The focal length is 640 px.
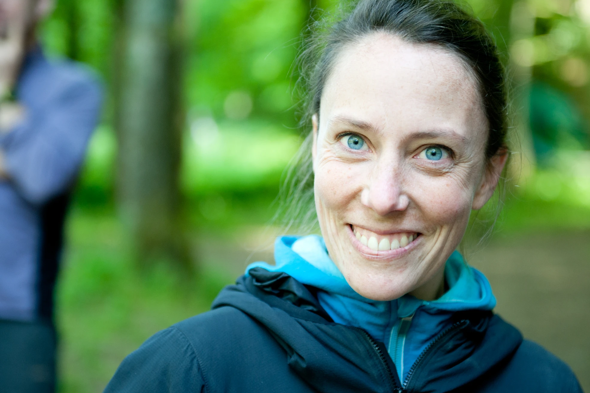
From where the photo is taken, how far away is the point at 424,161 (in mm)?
1631

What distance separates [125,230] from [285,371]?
6.08 m

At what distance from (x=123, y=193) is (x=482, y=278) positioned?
6621 millimetres

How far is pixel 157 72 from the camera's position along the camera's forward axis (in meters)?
7.26

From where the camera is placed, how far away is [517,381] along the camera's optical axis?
177 centimetres

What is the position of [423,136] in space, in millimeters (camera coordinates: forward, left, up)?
(1601, -322, 150)

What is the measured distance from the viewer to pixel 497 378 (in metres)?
1.76

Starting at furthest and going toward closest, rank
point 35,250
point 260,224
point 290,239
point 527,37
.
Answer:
1. point 527,37
2. point 260,224
3. point 35,250
4. point 290,239

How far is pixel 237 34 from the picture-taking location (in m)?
20.1

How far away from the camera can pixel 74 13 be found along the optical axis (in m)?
15.6

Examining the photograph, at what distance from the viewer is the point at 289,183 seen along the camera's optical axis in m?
2.29

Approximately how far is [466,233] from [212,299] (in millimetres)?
5510

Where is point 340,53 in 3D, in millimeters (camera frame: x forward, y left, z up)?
(1765, -126, 395)

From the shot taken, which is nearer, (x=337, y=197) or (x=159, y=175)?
(x=337, y=197)

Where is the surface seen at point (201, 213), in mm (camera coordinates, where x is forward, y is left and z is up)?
(14365, 2076, -373)

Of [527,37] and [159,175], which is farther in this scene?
[527,37]

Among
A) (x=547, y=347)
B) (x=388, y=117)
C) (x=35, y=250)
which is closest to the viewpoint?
(x=388, y=117)

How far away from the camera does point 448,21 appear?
1.69 m

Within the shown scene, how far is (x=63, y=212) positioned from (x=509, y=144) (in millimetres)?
2235

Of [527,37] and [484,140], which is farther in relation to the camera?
[527,37]

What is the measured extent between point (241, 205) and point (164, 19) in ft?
28.2

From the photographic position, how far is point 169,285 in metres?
7.04

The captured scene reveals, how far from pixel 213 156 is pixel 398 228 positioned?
2152 centimetres
